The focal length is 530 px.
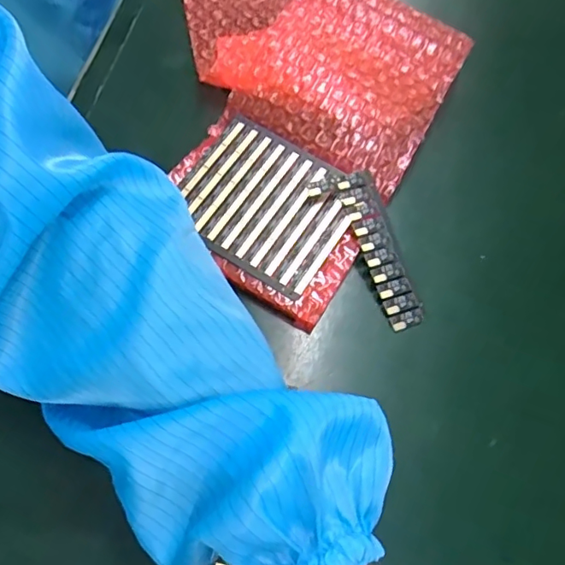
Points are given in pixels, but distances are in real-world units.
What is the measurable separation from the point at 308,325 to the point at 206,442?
0.117 m

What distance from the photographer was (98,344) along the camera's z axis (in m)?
0.220

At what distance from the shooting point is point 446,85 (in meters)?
0.379

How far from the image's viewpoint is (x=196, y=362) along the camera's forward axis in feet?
0.694

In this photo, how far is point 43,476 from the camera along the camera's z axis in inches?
9.80

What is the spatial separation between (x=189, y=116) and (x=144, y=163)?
135mm

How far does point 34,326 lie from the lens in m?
0.237

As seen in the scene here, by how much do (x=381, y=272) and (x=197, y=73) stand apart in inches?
7.47

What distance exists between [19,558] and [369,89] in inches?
13.11

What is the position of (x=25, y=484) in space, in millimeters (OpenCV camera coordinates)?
(-127, 100, 246)

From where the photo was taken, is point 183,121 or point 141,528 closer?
point 141,528

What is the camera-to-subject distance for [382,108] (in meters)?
0.354

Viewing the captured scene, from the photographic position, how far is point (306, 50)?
1.182ft

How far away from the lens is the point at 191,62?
0.385 m

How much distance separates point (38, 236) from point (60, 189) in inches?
1.36

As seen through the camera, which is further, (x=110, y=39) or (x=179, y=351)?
(x=110, y=39)

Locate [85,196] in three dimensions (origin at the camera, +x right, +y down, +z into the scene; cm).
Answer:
(-8.9, -3.8, 24.0)

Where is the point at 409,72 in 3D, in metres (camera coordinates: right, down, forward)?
(0.083, -0.137, 0.374)

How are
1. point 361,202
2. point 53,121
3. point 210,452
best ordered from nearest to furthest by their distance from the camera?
point 210,452 → point 53,121 → point 361,202

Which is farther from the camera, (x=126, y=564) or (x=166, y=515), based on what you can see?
(x=126, y=564)

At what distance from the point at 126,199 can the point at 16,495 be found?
0.500 feet

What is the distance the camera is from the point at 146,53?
0.386 m

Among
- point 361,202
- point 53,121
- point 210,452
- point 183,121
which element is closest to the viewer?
point 210,452
